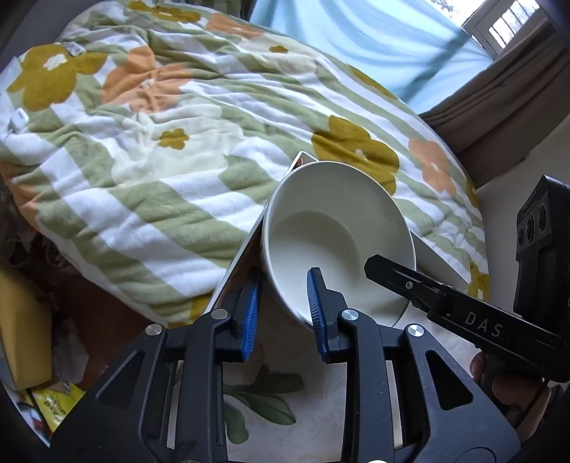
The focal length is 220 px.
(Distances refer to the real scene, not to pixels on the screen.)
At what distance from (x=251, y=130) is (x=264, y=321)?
1.298 ft

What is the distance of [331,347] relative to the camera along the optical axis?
6.4 cm

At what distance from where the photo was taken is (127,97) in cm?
35.2

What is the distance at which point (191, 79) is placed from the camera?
0.438 metres

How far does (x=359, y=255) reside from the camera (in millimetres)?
162

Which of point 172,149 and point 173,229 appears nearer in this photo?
point 173,229

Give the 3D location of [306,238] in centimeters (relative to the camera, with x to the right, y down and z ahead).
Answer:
(1.5, 1.4, 15.3)

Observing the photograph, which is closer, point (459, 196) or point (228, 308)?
point (228, 308)

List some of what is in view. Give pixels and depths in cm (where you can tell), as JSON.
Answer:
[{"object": "yellow booklet", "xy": [53, 406]}, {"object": "white bowl", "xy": [335, 242], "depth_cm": 16.0}, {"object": "blanket", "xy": [171, 150], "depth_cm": 35.7}]

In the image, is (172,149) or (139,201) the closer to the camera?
(139,201)

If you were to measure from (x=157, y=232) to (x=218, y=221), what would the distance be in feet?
0.317

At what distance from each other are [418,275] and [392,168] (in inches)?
20.88

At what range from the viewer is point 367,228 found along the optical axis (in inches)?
6.19

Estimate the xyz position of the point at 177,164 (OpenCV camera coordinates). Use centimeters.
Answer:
(-19.0, -9.5, 34.8)

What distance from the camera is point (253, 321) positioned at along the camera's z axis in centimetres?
8.0

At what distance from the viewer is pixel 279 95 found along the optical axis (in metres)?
0.501

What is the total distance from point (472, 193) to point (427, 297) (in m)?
1.121

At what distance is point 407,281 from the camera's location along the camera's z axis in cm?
11.3
